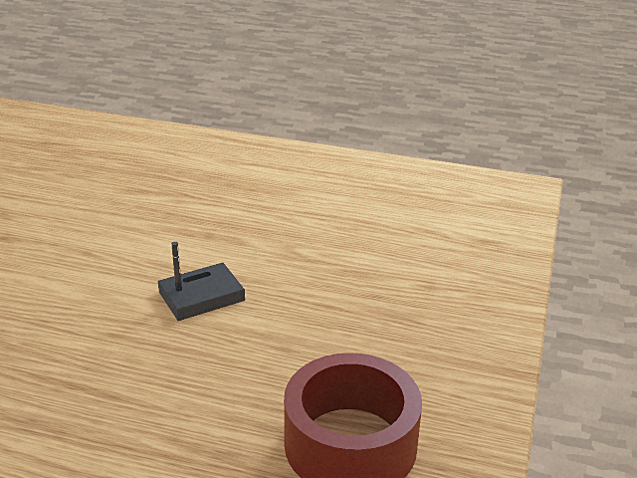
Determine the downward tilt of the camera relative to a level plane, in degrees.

33

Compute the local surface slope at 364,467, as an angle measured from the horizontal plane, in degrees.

90

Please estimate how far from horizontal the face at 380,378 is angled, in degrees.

90

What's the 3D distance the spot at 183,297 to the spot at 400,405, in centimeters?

24

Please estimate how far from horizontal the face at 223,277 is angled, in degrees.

0

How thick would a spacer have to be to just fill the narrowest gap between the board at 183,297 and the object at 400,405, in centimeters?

15

